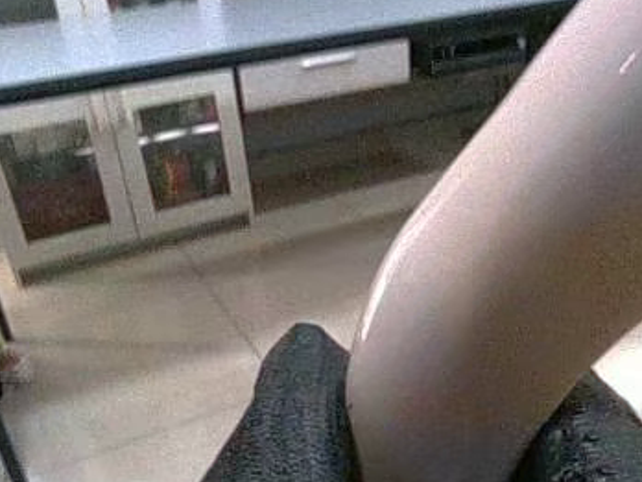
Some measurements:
| depth of the beige curved grip near 576,222 | 6.1 centimetres. |
